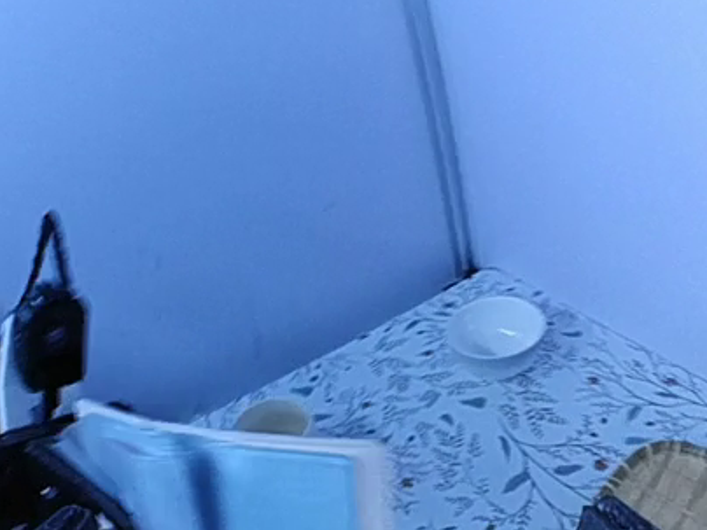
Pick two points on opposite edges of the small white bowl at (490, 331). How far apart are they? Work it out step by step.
True span ≈ 11.8 cm
Opposite edges: (447, 332), (545, 332)
Apparent span = 545 - 447 = 98 px
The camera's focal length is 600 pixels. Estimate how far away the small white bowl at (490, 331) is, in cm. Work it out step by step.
Depth = focal length * true span / apparent span = 600 * 11.8 / 98 = 72.2 cm
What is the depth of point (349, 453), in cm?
19.4
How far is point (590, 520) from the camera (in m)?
0.09
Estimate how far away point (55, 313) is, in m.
0.27
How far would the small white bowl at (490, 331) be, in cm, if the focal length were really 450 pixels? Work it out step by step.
Depth = focal length * true span / apparent span = 450 * 11.8 / 98 = 54.2 cm
